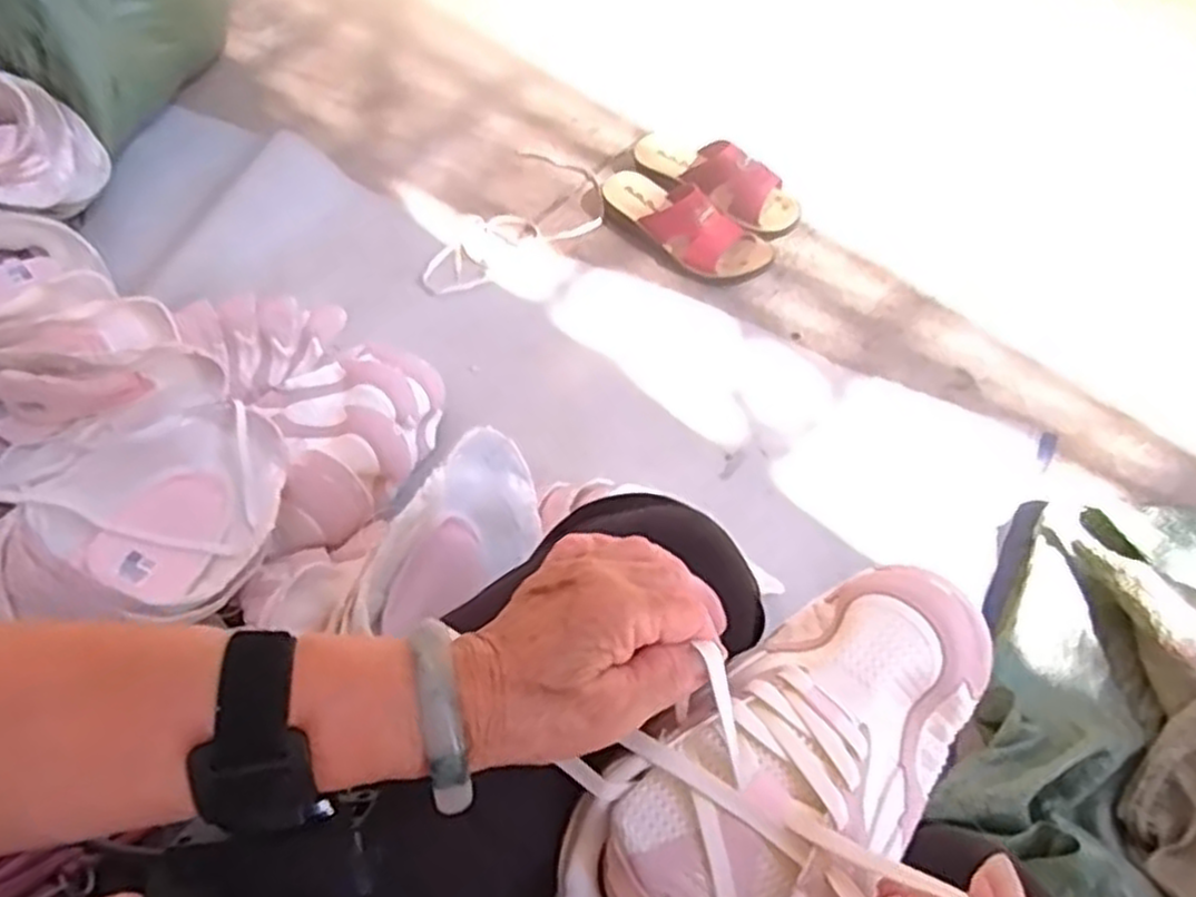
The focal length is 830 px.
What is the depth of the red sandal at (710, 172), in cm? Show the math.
Endpoints: (641, 137), (799, 221)
Actual size: about 22.0 cm
Size in the image = sqrt((799 - 641)^2 + (221 - 137)^2) = 179 px
Distance = focal length * actual size / size in the image = 830 * 22.0 / 179 = 102.0 cm
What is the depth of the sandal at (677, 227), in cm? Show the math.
Endpoints: (610, 175), (756, 275)
Actual size: about 20.9 cm
Size in the image = sqrt((756 - 610)^2 + (275 - 175)^2) = 177 px
Distance = focal length * actual size / size in the image = 830 * 20.9 / 177 = 98.0 cm
